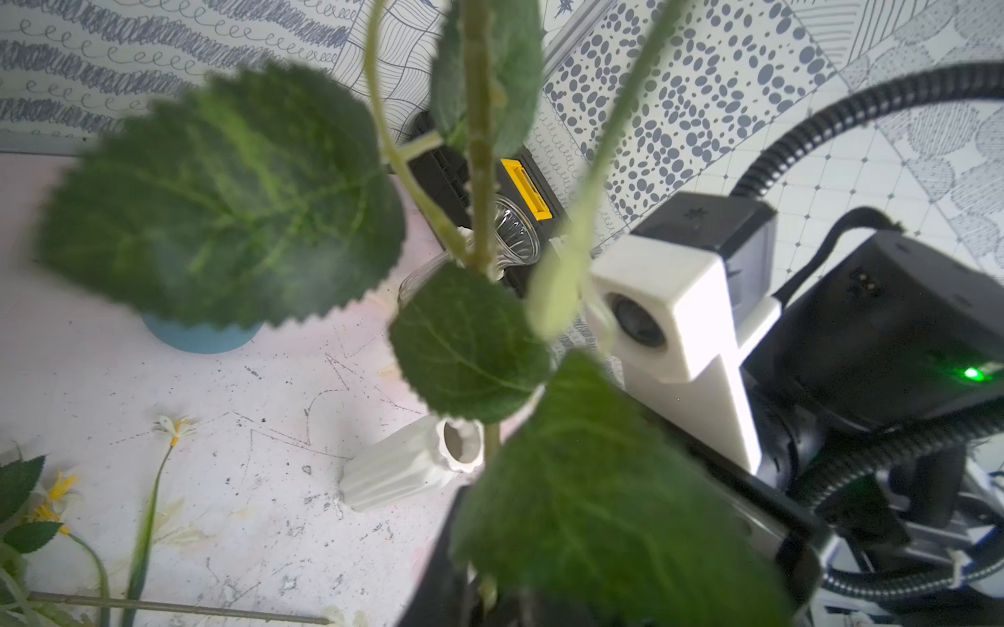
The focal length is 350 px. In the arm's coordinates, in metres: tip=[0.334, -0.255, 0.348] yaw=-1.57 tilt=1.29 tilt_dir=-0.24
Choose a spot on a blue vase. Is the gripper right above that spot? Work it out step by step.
Blue vase: pixel (200, 345)
Going straight down, the gripper lands at: (228, 597)
Offset right in the image ≈ -0.104 m
Offset up in the image ≈ 0.167 m
Image right, in the arm's axes = (cos(yaw), sin(yaw)) = (cos(-1.57), sin(-1.57)) = (0.001, -1.000)
Image up, in the arm's axes = (-sin(yaw), cos(yaw)) = (1.000, 0.001)
Move = offset right × image right + offset up × image up = -0.104 × (0.001, -1.000) + 0.167 × (1.000, 0.001) = (0.167, 0.104) m
New position = tip + move = (0.334, -0.255) + (0.167, 0.104) = (0.501, -0.151) m
Distance to move = √(0.167² + 0.104²) = 0.197 m
Lined up (within 0.02 m)? 0.197 ≥ 0.02, so no
